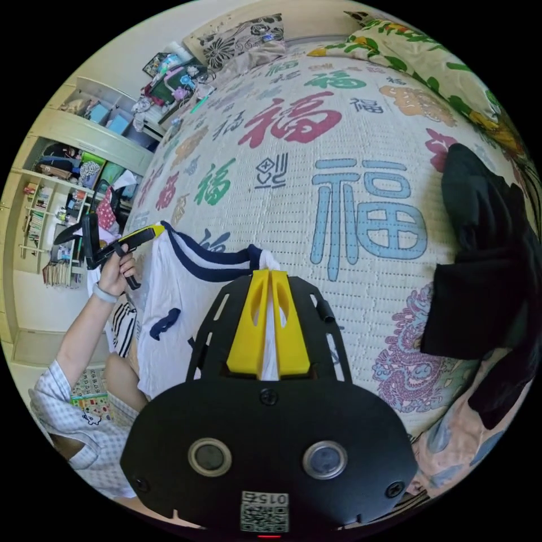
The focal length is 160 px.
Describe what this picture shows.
A black gripper with yellow fingers holds part of a white garment with dark blue trim over a bed with a character-patterned cover, while a person at the left holds another black and yellow tool near the garment, with dark clothing on the right and shelves in the background.
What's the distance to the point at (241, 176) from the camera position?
about 9.5 inches
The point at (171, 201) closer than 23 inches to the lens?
yes
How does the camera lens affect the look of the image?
The wide fisheye lens gives a circular view with black corners and curves the scene towards the edges.
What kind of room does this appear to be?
A bedroom
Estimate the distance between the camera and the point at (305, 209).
about 7.3 inches
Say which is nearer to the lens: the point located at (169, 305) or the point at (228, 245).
the point at (228, 245)
